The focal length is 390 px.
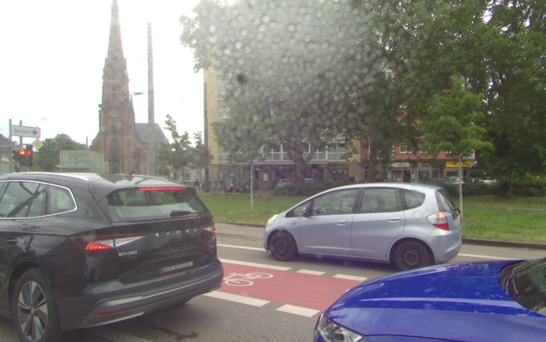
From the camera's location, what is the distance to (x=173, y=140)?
2890 centimetres

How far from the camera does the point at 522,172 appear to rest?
77.2 ft

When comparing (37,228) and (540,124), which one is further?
(540,124)

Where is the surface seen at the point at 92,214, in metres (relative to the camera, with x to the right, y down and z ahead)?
(-1.59, 0.37, 3.54)

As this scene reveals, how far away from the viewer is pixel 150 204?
12.8 ft

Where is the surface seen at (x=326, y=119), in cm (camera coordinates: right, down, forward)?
(357, -327, 2623)

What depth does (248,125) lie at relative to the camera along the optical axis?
19.1 meters

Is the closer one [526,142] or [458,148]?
[458,148]

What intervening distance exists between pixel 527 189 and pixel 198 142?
27.7m

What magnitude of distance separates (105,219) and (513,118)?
95.1 feet

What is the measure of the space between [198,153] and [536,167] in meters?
27.2

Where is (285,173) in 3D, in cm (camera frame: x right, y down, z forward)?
(167, 31, 5221)

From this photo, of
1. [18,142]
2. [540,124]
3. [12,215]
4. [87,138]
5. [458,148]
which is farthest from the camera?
[87,138]

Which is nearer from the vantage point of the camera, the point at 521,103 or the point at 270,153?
the point at 521,103

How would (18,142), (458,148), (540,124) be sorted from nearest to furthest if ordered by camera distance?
(458,148)
(540,124)
(18,142)

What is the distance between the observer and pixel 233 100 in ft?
126

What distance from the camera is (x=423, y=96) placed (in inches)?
884

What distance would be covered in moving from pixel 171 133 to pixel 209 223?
25.8 metres

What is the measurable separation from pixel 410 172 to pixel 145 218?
55.2 meters

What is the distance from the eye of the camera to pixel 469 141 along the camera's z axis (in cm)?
1259

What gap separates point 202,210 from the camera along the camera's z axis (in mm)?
4372

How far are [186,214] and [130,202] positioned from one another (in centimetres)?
55

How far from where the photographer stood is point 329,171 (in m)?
56.1
